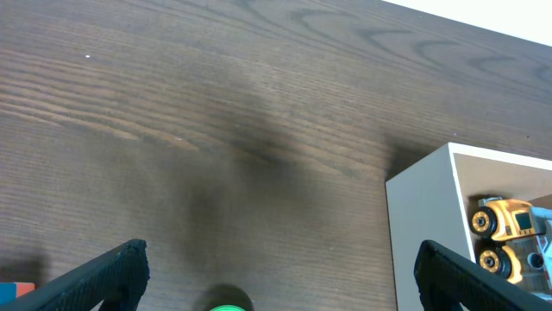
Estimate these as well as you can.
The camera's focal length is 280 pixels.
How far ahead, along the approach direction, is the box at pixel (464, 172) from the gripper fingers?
Around 16.7 cm to go.
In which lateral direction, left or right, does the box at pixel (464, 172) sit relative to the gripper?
Should be right.
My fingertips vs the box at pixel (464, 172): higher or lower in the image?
The fingertips are lower in the image.
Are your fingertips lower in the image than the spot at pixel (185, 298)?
No.
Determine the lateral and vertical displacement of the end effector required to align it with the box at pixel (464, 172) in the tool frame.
Go 18.2 cm right and 6.1 cm down.
